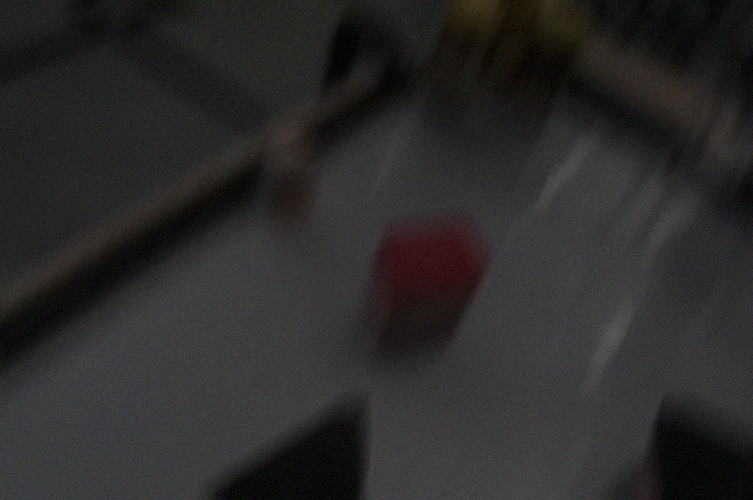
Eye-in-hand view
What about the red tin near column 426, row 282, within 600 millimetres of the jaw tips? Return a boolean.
true
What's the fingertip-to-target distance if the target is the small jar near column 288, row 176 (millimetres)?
397
